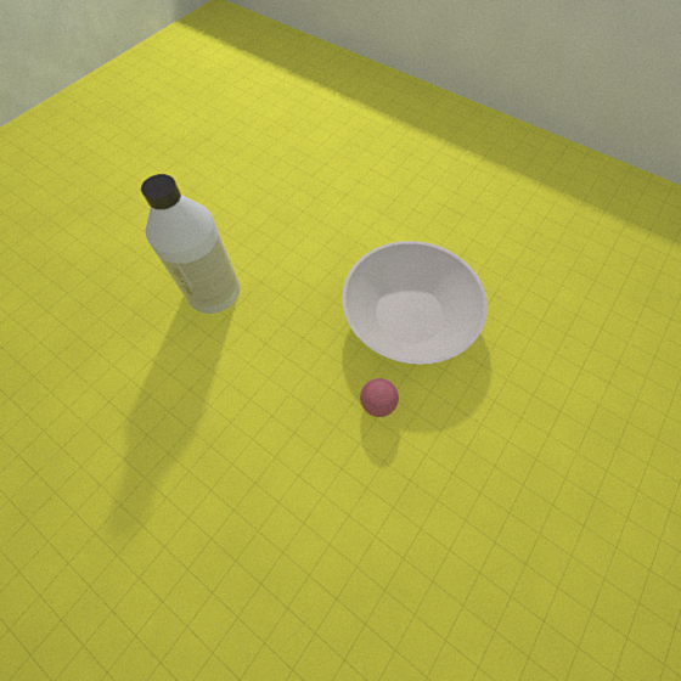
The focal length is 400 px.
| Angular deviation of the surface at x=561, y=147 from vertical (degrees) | 90 |
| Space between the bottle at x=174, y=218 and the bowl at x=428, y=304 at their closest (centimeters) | 13 |
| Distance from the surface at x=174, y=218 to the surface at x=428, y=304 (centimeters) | 29 |
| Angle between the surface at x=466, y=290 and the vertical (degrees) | 44 |
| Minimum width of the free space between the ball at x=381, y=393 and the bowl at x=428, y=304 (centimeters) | 2 |
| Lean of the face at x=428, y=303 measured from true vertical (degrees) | 90 |
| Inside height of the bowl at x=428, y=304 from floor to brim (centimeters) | 4 |
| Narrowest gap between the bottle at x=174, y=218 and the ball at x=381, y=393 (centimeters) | 19 |
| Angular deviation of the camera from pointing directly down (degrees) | 26 |
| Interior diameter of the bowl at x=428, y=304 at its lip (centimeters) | 15 |
